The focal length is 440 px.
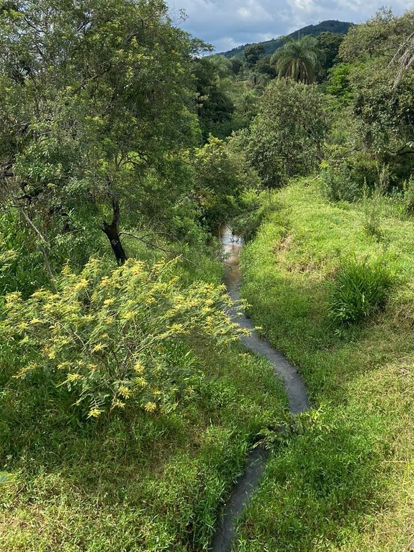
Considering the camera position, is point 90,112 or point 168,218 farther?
point 168,218

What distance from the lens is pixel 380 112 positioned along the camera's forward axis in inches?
610

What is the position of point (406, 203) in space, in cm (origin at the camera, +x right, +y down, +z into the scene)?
(737, -267, 1565)

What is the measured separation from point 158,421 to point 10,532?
6.61ft

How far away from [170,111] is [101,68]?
5.35 feet

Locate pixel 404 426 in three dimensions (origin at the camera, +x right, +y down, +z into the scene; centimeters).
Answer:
(270, 202, 617)

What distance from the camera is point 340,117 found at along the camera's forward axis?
19069 millimetres

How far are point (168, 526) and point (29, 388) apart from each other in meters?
2.50

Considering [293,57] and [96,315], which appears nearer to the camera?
[96,315]

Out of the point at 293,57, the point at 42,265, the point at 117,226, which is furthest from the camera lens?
the point at 293,57

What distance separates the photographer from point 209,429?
656 cm

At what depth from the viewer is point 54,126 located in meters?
7.48

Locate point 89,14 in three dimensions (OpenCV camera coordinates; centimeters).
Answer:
(-233, -520, 843)

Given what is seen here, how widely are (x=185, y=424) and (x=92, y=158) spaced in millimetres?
4722

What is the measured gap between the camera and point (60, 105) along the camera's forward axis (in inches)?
302

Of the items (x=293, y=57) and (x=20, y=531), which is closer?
(x=20, y=531)

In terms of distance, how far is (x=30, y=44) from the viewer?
26.8ft

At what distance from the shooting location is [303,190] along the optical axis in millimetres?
19336

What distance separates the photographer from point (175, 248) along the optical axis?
41.0ft

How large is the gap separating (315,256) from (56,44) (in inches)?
317

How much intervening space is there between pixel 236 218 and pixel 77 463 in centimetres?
1363

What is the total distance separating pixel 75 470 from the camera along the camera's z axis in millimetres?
5576

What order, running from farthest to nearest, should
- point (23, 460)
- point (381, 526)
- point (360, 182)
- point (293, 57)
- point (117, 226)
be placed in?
1. point (293, 57)
2. point (360, 182)
3. point (117, 226)
4. point (23, 460)
5. point (381, 526)
